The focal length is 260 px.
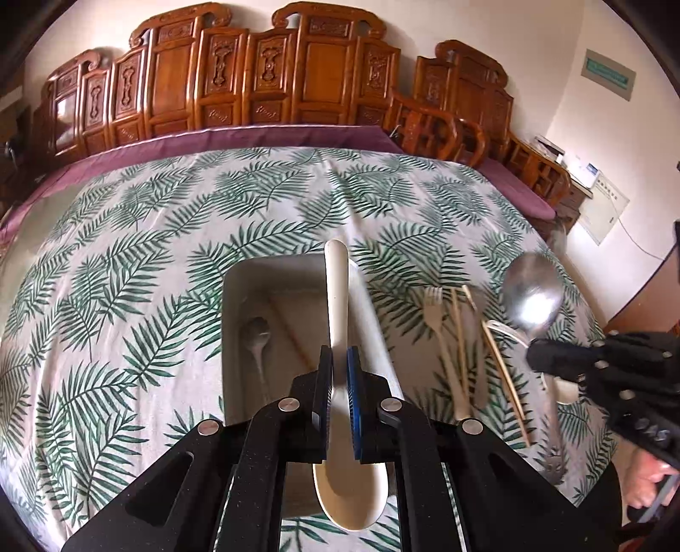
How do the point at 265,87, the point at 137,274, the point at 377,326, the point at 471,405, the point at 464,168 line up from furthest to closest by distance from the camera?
1. the point at 265,87
2. the point at 464,168
3. the point at 137,274
4. the point at 471,405
5. the point at 377,326

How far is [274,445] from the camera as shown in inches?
2.45

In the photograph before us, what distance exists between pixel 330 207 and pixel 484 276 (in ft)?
0.851

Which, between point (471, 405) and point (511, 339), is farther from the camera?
point (511, 339)

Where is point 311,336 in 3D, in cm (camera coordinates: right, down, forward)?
(-2.7, 4.5, 24.5)

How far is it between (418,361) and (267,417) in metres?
0.205

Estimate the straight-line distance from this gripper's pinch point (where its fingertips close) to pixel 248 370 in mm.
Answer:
120

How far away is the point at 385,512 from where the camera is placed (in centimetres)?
15.2

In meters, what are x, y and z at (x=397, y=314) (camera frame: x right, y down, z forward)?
(0.063, 0.028, 0.281)

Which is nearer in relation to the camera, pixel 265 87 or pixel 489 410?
pixel 489 410

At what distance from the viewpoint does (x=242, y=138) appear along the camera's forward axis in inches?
31.86

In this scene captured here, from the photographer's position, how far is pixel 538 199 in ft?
3.149

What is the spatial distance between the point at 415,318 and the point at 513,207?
21.02 inches

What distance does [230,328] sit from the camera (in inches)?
7.85

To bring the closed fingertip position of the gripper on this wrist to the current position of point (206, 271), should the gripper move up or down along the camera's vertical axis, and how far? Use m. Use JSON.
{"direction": "up", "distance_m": 0.055}

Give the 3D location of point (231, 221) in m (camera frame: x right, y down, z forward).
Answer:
(-0.152, -0.096, 0.336)

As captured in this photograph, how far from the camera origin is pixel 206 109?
84.0 cm

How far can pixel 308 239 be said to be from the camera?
1.097ft

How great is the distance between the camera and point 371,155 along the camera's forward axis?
1.836 feet

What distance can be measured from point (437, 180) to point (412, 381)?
0.487 m

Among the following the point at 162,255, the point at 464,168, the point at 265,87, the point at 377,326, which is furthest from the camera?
the point at 265,87

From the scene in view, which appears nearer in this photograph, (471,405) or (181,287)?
(471,405)

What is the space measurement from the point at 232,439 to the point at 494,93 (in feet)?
5.786

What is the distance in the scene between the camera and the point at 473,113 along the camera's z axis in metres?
1.073

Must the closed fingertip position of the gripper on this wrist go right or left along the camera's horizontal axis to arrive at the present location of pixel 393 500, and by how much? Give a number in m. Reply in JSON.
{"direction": "right", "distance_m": 0.044}

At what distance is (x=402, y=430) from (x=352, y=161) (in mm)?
548

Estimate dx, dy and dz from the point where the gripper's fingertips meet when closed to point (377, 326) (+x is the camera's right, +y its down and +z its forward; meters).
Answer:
(0.030, -0.005, 0.073)
